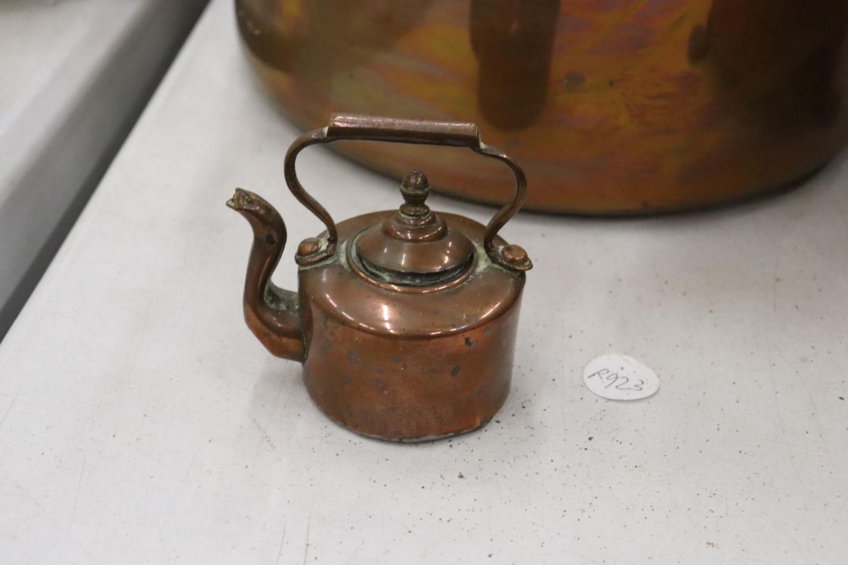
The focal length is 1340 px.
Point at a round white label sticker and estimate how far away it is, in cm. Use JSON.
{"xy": [620, 378], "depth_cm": 40.5}
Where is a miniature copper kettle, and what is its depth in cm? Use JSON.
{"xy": [392, 298], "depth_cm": 35.4}
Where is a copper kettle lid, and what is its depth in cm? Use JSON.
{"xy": [414, 242], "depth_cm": 35.8}
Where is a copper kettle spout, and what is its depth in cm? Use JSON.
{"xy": [259, 286], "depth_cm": 37.6}
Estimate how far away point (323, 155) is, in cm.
51.2
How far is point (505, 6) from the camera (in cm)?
41.1
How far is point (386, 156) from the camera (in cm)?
47.1
